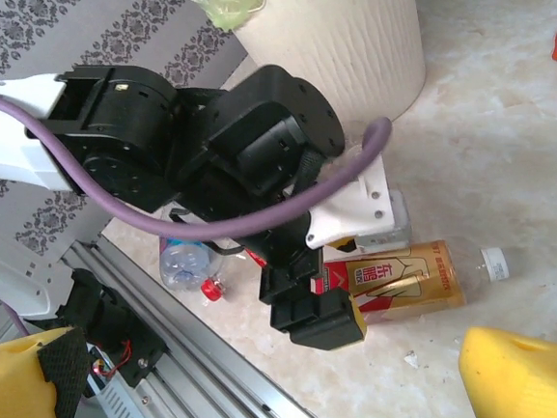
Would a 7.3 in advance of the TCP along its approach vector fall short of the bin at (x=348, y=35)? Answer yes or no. Yes.
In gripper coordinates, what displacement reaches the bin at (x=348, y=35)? Move 9.2 cm to the right, 5.7 cm up and 41.5 cm forward.
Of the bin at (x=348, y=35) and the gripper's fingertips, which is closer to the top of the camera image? The bin at (x=348, y=35) is nearer the top of the camera image than the gripper's fingertips.
